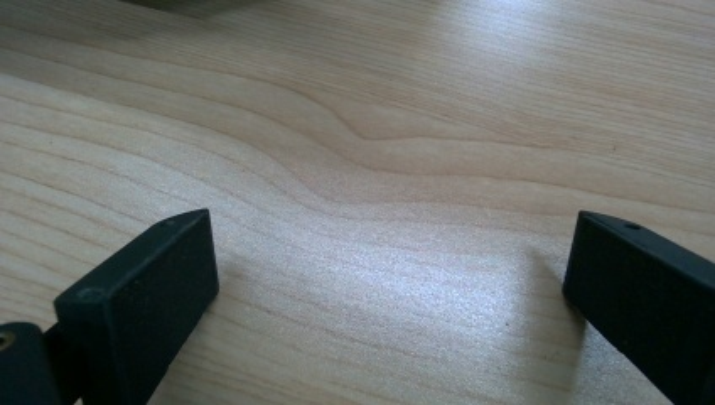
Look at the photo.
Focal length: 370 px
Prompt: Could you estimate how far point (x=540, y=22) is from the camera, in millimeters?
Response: 152 millimeters

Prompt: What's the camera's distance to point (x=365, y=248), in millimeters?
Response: 107 millimeters

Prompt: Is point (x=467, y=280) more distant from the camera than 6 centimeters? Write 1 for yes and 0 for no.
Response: 1

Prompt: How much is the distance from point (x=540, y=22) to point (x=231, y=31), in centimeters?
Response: 12.8 centimeters

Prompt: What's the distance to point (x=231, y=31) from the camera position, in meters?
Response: 0.150 meters

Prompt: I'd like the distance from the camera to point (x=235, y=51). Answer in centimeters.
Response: 14.5 centimeters

